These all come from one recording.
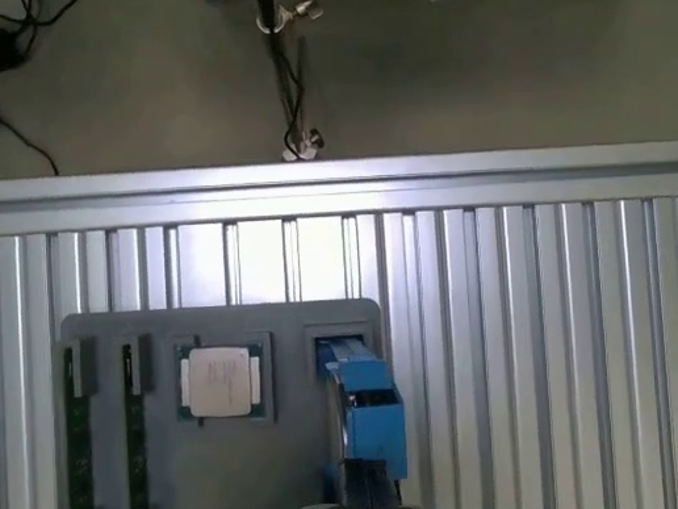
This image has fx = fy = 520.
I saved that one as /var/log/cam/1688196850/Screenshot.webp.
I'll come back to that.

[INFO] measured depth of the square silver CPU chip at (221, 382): 31.0 centimeters
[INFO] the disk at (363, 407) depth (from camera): 17.6 centimeters
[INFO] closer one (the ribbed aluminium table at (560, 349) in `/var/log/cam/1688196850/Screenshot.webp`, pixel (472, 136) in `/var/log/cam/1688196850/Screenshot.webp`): the ribbed aluminium table at (560, 349) in `/var/log/cam/1688196850/Screenshot.webp`
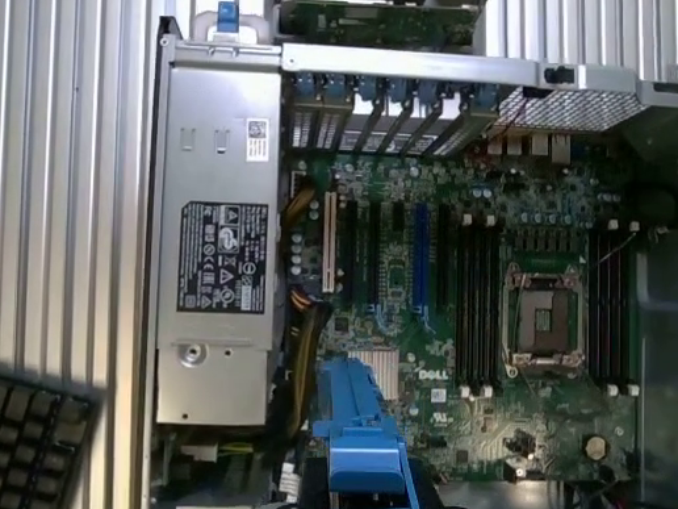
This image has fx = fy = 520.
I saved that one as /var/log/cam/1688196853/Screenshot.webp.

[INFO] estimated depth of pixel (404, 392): 45.1 centimeters
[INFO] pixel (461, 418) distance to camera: 45.4 centimeters
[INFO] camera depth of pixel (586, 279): 48.0 centimeters
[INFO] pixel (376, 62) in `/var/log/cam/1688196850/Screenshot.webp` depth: 121.5 centimeters
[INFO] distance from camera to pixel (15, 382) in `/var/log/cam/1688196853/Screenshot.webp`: 41.3 centimeters
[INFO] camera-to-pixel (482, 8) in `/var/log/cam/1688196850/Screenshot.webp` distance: 124.3 centimeters
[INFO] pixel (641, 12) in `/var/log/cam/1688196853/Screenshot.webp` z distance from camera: 52.9 centimeters
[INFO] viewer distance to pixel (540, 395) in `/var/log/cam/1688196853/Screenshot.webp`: 46.5 centimeters
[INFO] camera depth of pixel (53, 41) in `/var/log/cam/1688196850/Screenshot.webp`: 120.2 centimeters
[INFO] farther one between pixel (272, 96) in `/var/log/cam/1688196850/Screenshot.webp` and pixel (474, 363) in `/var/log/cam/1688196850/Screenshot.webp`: pixel (272, 96) in `/var/log/cam/1688196850/Screenshot.webp`
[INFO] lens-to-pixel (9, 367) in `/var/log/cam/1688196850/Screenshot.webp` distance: 32.7 centimeters
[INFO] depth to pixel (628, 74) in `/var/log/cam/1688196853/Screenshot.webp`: 33.5 centimeters
